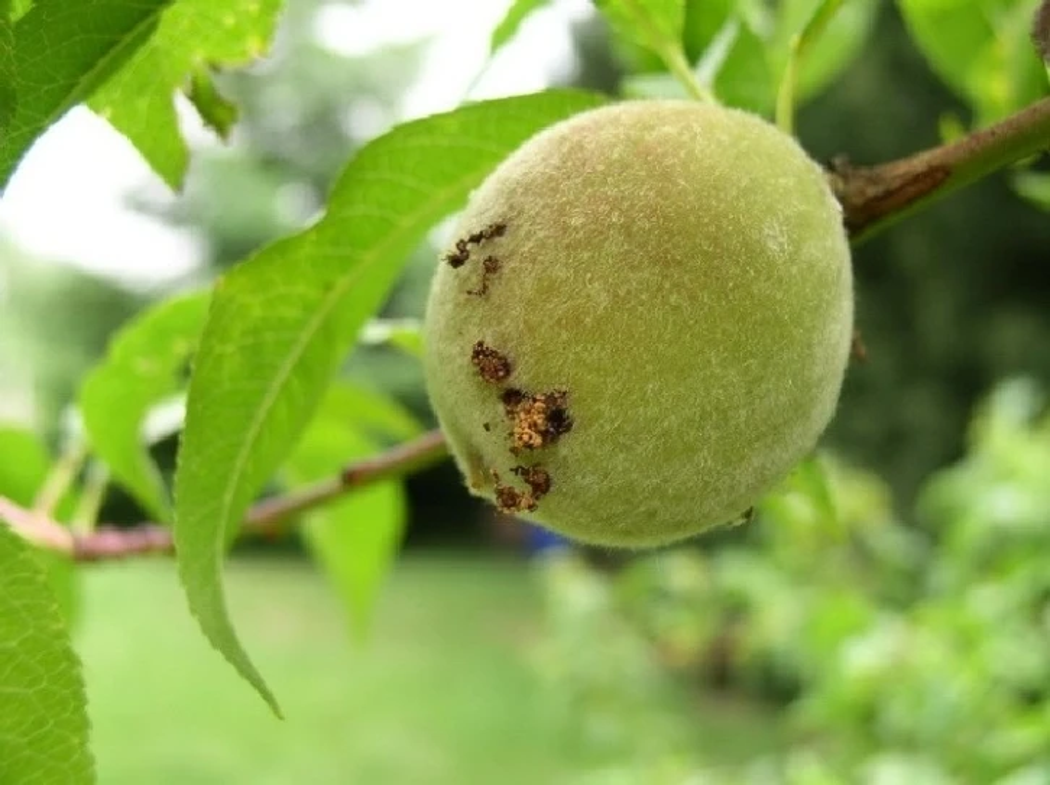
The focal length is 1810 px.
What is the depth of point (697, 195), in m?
0.17
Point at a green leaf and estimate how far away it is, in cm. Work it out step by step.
Position in the image: (318, 325)
Endpoints: (180, 573), (475, 104)
Span in the image = √((475 - 180)² + (573 - 104)²) = 554 px
Actual span ≈ 6.0 cm
Distance = focal length · actual span / span in the image = 1810 · 6.0 / 554 = 19.6 cm
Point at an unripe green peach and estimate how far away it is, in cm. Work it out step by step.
Position in the image: (642, 323)
Endpoints: (512, 509), (773, 127)
Span in the image = √((773 - 512)² + (509 - 127)²) = 463 px
Actual span ≈ 4.3 cm
Distance = focal length · actual span / span in the image = 1810 · 4.3 / 463 = 16.8 cm
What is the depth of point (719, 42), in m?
0.22
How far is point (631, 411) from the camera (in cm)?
16.2
